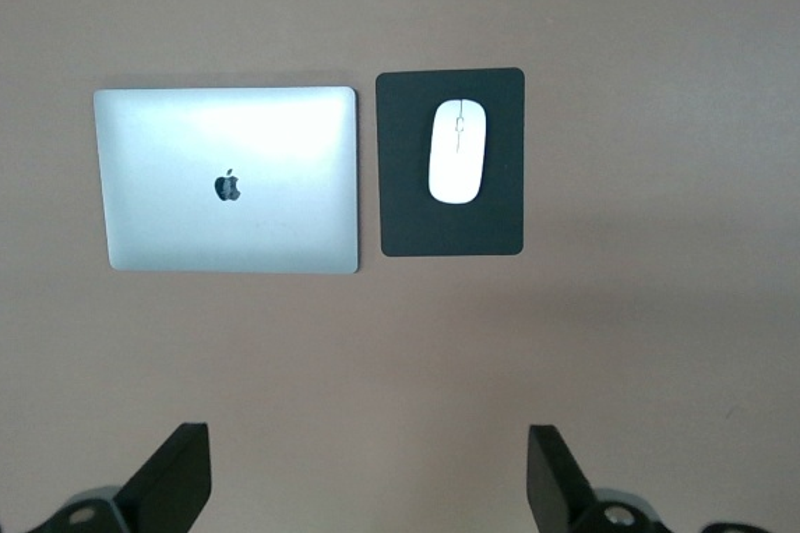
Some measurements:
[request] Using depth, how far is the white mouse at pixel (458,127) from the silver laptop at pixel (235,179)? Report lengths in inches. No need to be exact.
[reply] approximately 10 inches
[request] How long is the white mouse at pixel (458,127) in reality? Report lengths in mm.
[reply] approximately 113 millimeters
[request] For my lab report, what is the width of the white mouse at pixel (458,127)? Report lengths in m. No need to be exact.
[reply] approximately 0.06 meters
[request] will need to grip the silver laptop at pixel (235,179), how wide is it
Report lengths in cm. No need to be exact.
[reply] approximately 21 centimeters
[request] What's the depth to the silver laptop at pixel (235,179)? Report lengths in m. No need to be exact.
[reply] approximately 0.63 meters
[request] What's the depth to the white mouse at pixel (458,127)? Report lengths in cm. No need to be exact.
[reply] approximately 59 centimeters
